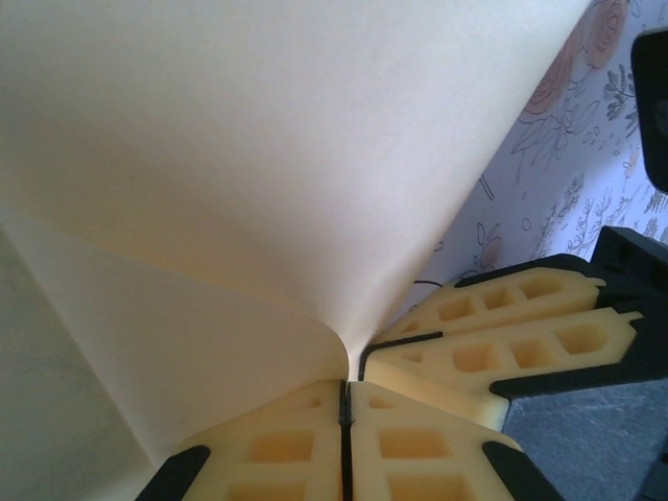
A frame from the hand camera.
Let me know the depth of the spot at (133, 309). About 2.4 in from the camera.
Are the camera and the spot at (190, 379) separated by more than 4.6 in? No
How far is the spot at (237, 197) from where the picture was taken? About 2.6 in.
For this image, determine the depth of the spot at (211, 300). I'd estimate 2.7 in.
